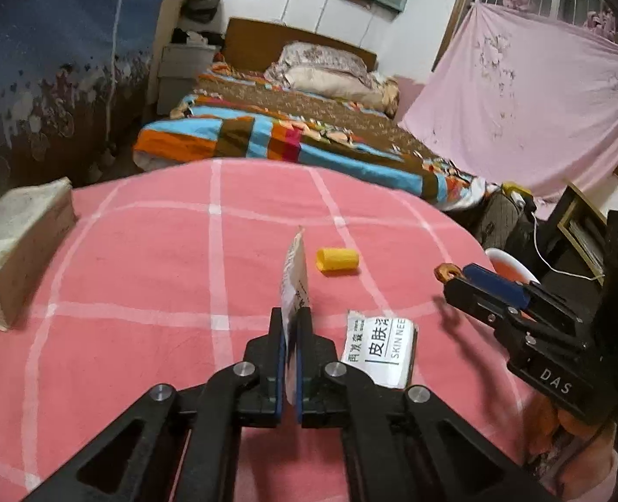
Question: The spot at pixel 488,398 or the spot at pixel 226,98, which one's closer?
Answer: the spot at pixel 488,398

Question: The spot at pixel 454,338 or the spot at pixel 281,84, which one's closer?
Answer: the spot at pixel 454,338

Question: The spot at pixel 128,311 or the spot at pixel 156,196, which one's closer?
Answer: the spot at pixel 128,311

